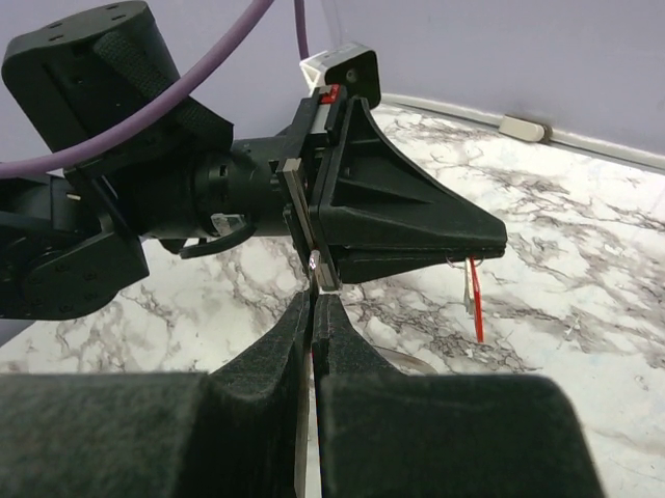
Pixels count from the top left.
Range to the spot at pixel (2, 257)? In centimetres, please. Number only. 18.7
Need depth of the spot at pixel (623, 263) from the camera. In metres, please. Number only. 0.383
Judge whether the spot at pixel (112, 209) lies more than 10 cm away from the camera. Yep.
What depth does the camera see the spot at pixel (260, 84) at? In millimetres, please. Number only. 668
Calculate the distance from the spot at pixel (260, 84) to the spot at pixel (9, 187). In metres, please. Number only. 0.527
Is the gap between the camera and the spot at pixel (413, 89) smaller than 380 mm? Nope.
